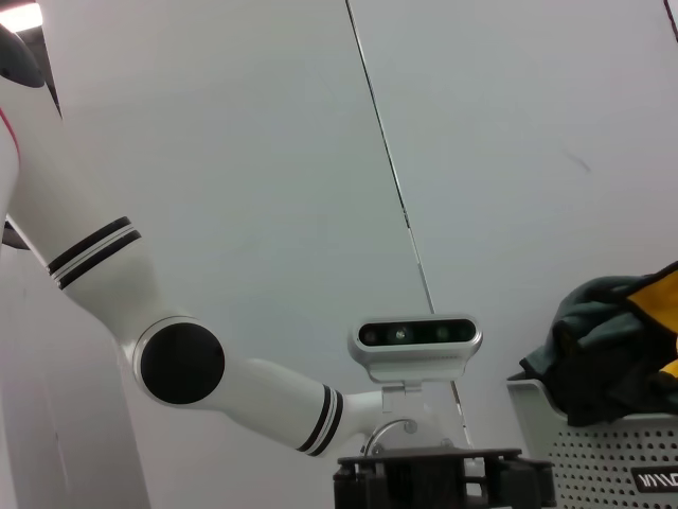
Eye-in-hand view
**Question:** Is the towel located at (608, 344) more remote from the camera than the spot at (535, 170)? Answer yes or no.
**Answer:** No.

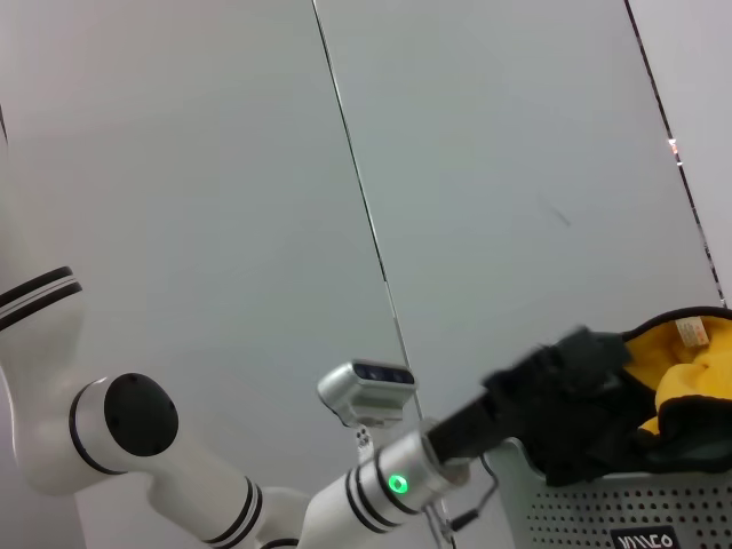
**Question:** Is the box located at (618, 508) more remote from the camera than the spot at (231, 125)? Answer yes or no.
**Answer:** No.

